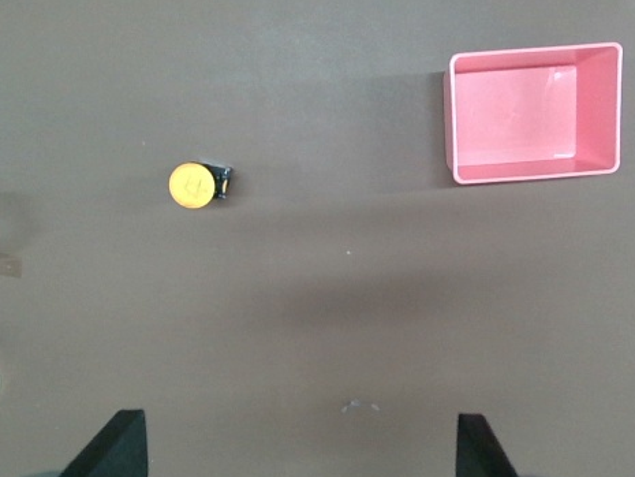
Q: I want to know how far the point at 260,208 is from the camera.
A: 53.7 cm
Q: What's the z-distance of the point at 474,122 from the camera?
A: 50.8 cm
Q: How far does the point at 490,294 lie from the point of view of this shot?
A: 54.3 cm
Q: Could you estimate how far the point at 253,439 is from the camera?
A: 59.0 cm
